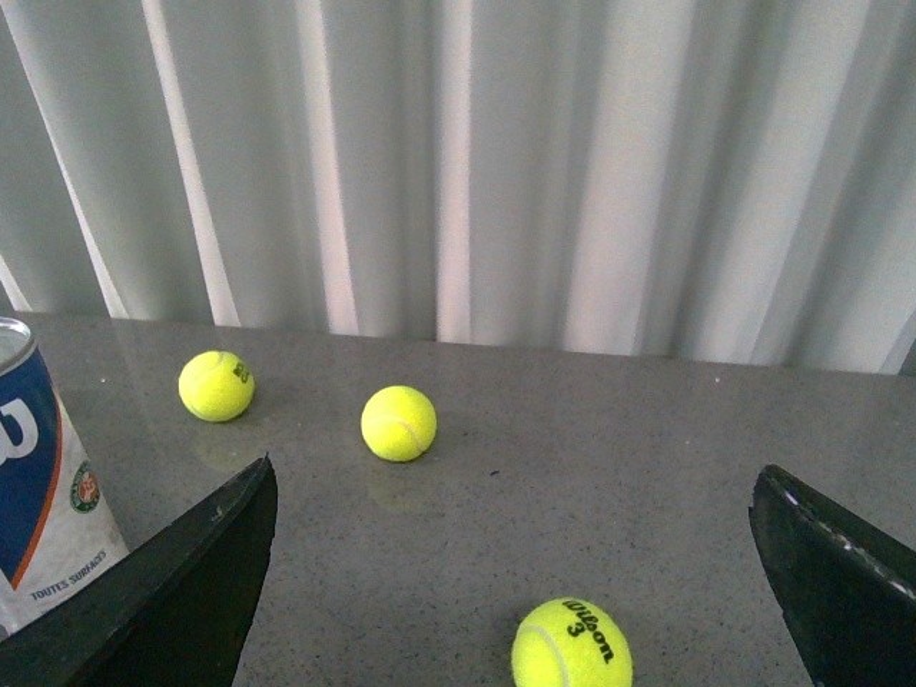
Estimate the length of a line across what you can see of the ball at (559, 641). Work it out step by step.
Real span ~ 6.4 cm
Edges: (513, 641), (627, 641)
Apparent span = 627 - 513 = 114 px
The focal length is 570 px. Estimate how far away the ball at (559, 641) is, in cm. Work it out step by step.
Depth = focal length * real span / apparent span = 570 * 6.4 / 114 = 32.0 cm
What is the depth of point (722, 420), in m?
0.585
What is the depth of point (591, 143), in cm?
58.9
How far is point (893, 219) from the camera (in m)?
0.602
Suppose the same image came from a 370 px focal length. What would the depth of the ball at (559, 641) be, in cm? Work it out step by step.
Depth = focal length * real span / apparent span = 370 * 6.4 / 114 = 20.8 cm
